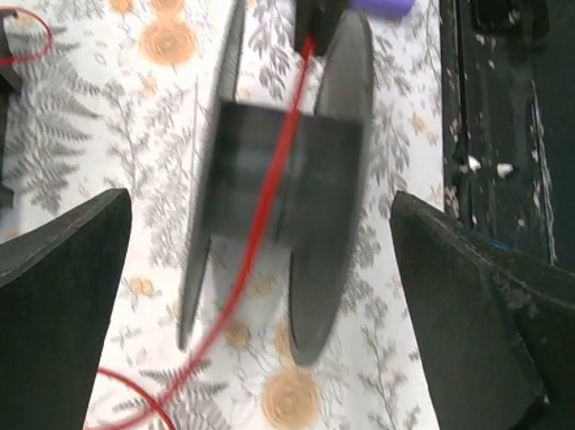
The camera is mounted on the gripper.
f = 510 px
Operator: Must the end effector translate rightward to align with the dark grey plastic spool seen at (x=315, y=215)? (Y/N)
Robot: Y
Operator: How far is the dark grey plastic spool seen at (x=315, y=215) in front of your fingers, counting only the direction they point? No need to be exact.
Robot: approximately 5 cm
